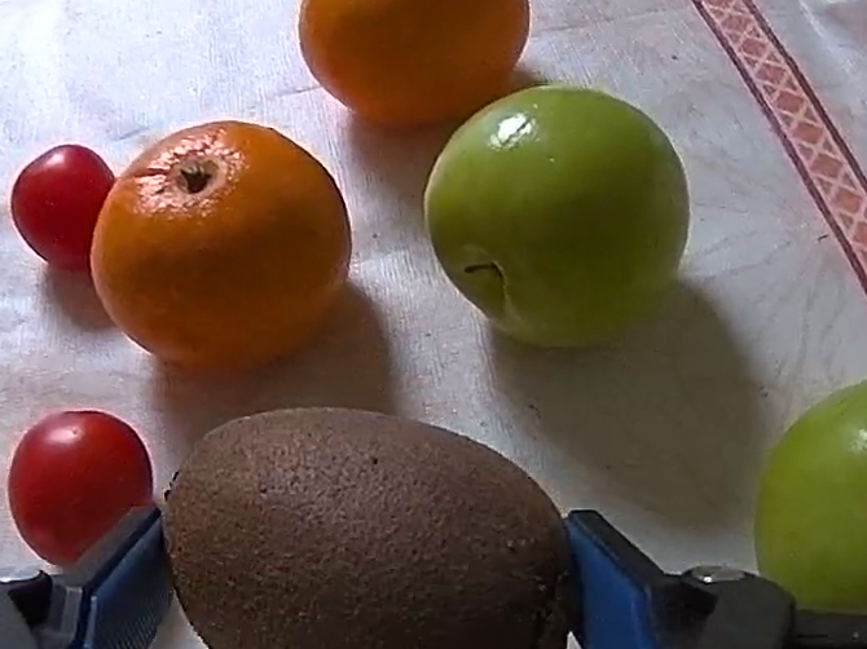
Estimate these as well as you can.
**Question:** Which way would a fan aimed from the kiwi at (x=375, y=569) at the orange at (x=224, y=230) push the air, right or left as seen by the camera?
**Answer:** left

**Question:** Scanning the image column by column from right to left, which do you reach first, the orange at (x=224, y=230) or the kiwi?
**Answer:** the kiwi

